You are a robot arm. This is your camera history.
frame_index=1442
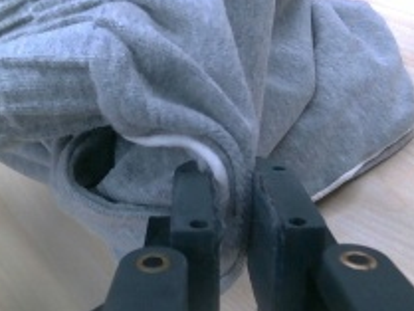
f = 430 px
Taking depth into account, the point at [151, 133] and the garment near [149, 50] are 0.02 m apart.
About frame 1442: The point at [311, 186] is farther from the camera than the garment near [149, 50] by 0.09 m.
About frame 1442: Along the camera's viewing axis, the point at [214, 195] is 0.10 m out.
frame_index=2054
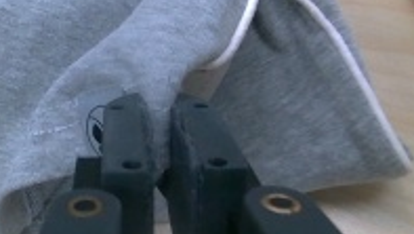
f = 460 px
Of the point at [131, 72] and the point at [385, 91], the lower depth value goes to the point at [131, 72].
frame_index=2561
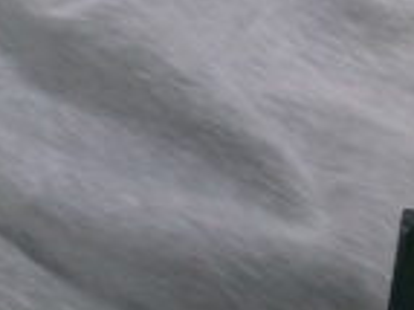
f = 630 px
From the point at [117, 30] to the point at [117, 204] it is 0.06 m.
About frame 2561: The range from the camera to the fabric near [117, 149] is 0.17 m.
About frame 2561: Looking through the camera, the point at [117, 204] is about 0.16 m away.
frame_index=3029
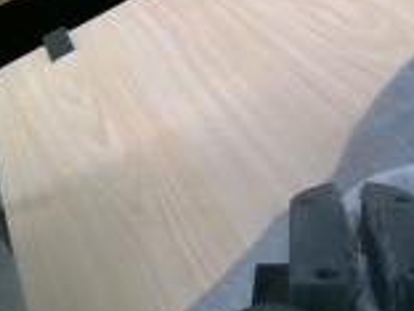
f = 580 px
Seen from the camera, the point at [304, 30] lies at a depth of 0.38 m.
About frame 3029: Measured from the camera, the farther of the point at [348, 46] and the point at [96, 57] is the point at [96, 57].
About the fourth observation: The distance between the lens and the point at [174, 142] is 0.35 m.
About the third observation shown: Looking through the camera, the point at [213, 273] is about 0.15 m away.
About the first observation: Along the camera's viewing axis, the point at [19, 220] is 0.24 m out.
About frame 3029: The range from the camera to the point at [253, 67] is 0.38 m.
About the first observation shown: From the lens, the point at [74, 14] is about 0.11 m away.
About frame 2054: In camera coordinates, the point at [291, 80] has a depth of 0.16 m.
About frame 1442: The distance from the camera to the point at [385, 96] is 0.20 m.
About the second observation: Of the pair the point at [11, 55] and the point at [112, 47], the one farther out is the point at [11, 55].
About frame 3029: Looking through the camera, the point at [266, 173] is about 0.30 m away.
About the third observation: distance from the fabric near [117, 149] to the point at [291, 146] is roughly 0.04 m
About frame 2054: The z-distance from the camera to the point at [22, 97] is 0.15 m.
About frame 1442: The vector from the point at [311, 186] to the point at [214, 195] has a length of 0.10 m.
